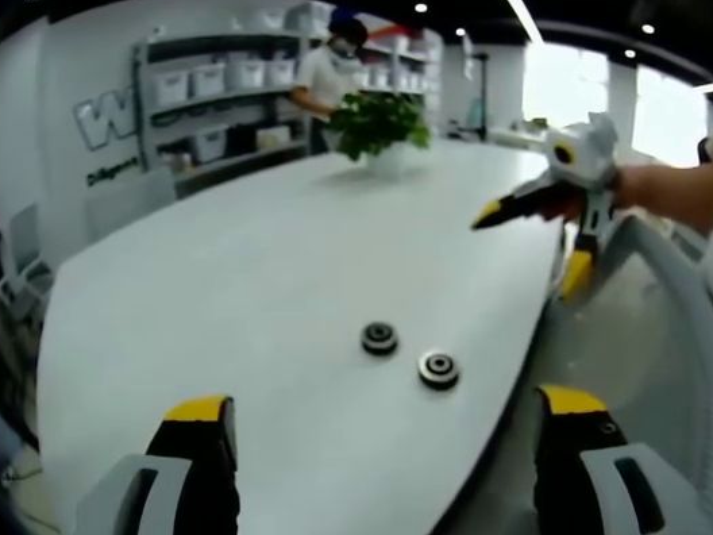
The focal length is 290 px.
[request] How far into the scene is the person at pixel (327, 66), counting from the camera? [inches]
[reply] 57.9 inches.
[request] How far into the scene is the surface at (303, 131), counting from the camera? [inches]
[reply] 112.5 inches.
[request] How far into the scene is the potted green plant at pixel (377, 127), counting from the camera? [inches]
[reply] 33.0 inches.
[request] How far into the scene is the surface at (250, 485), counting from the camera? [inches]
[reply] 7.5 inches.
[request] How far into the scene is the surface at (426, 203), counting from the camera? [inches]
[reply] 28.3 inches.
[request] How far into the scene is the surface at (581, 70), counting from the camera? [inches]
[reply] 116.2 inches.
[request] Tell me the distance from the viewpoint to the surface at (261, 328). [inches]
[reply] 14.5 inches.
